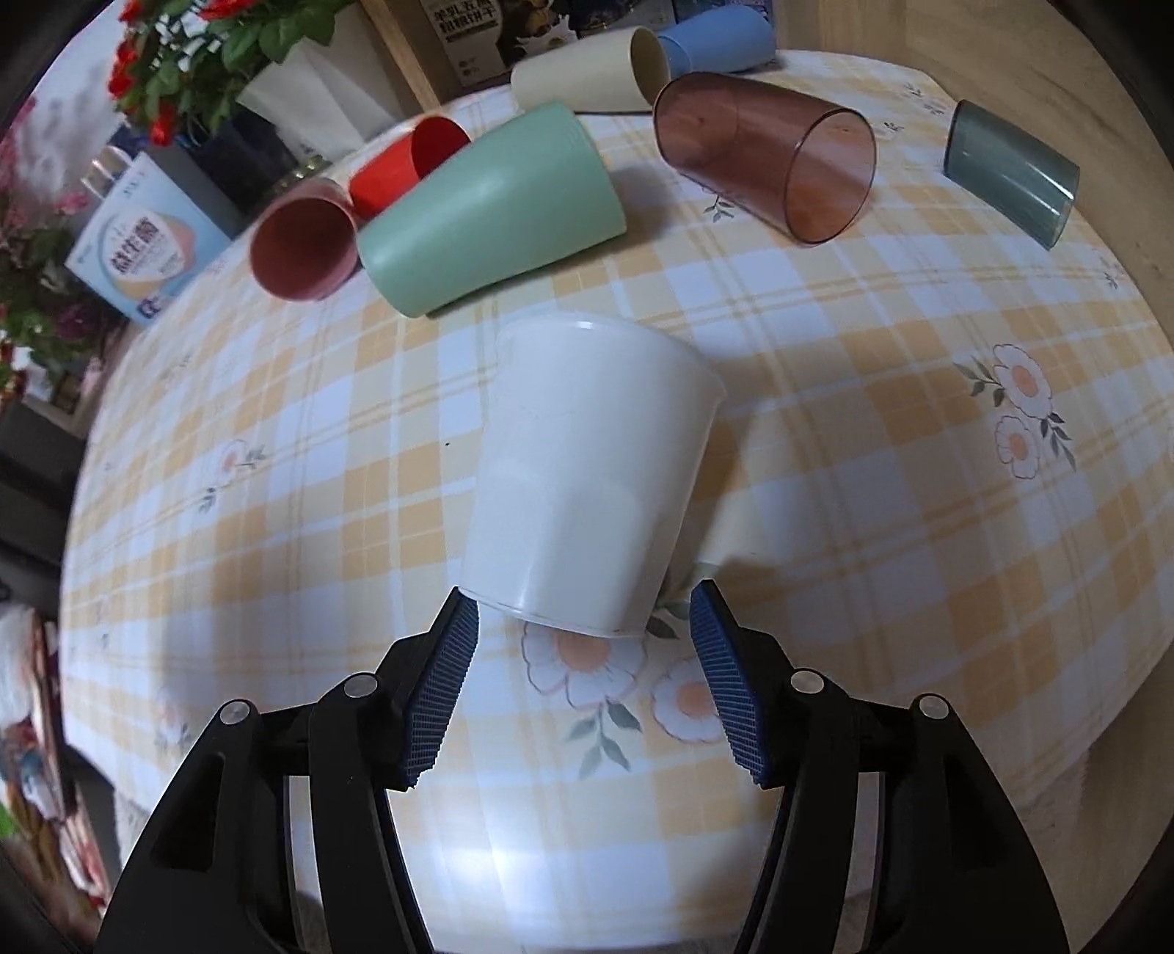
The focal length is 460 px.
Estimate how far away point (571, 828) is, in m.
0.111
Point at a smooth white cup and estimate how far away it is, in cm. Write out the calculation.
Position in the image: (587, 470)
Edges: (544, 626), (625, 320)
Apparent size = √((625 - 544)² + (626 - 320)²) = 317 px
Physical size ≈ 7.1 cm
Depth = focal length × physical size / apparent size = 460 × 7.1 / 317 = 10.3 cm
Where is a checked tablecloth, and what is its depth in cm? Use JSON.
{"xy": [880, 478], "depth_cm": 12.6}
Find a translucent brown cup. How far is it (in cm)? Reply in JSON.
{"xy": [763, 153], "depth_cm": 13.2}
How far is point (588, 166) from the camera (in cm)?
13.6
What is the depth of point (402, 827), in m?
0.120
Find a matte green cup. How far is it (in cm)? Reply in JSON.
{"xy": [491, 213], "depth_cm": 14.9}
